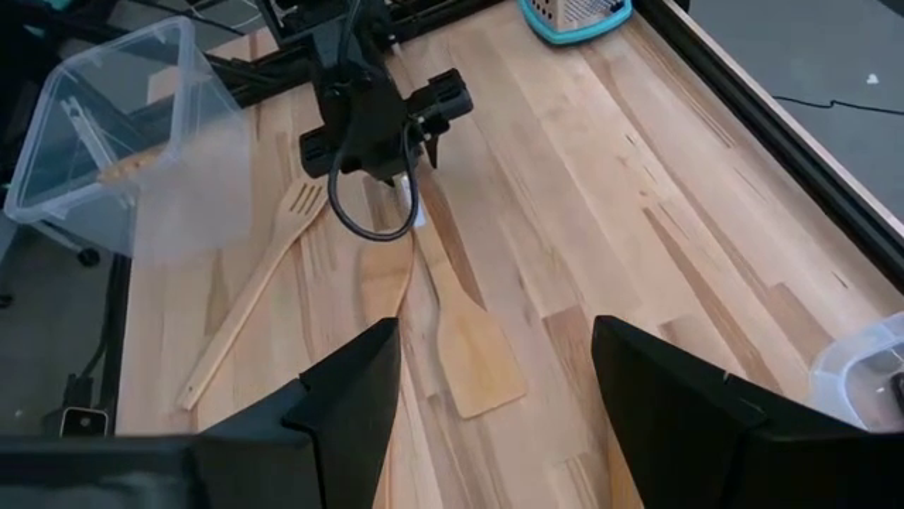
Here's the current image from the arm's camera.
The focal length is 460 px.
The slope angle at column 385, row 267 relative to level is 1°.
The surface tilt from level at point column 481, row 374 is 0°.
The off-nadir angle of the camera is 32°.
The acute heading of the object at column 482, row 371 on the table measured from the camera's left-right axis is 70°.
